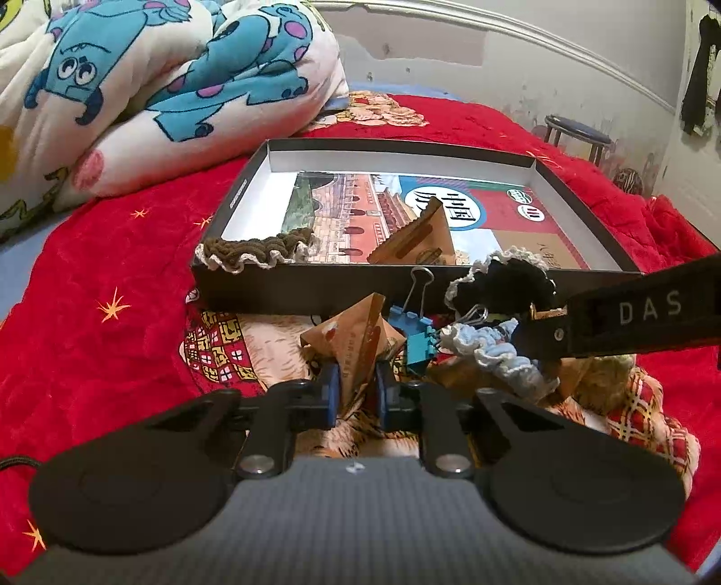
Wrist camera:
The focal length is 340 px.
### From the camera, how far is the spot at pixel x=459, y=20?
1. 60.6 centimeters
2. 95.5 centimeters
2.

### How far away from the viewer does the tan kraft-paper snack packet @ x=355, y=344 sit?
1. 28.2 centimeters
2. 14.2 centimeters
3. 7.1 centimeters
2.

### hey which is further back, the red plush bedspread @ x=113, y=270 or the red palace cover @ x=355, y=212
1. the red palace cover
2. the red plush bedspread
1.

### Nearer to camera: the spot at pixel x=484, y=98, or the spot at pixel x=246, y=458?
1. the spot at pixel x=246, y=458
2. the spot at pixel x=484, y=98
1.

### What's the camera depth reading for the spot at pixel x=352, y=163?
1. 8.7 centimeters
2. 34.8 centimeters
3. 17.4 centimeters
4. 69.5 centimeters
2.

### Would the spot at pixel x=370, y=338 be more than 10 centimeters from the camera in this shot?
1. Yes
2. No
1.

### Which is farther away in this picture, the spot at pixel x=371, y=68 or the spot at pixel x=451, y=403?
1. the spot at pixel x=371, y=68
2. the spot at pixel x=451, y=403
1.

